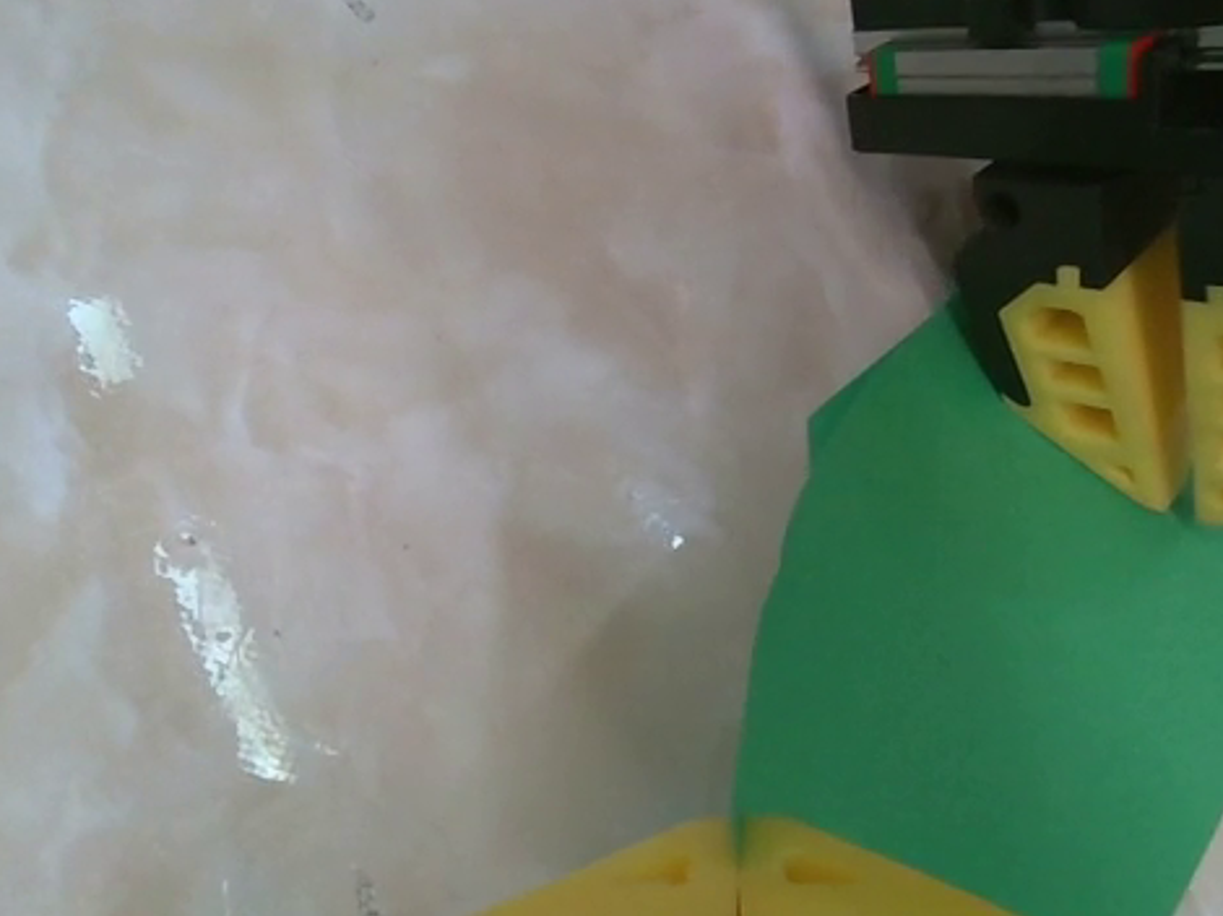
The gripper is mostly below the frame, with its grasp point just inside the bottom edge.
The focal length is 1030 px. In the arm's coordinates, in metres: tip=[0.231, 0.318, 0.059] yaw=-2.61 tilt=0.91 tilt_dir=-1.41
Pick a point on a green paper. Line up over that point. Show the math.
Green paper: at (1023, 675)
Where the gripper would land: (577, 879)
Offset right in the picture ≈ 0.068 m
Offset up in the picture ≈ 0.031 m
Picture right, in the arm's axes = (cos(yaw), sin(yaw)) = (cos(-2.61), sin(-2.61)) = (-0.862, -0.507)
Picture up, in the arm's axes = (-sin(yaw), cos(yaw)) = (0.507, -0.862)
Move = offset right × picture right + offset up × picture up = 0.068 × (-0.862, -0.507) + 0.031 × (0.507, -0.862) = (-0.043, -0.061) m
New position = tip + move = (0.231, 0.318) + (-0.043, -0.061) = (0.188, 0.257) m
Length of the move = √((-0.043)² + (-0.061)²) = 0.075 m
Lined up before moving (within 0.02 m)? 0.075 ≥ 0.02, so no
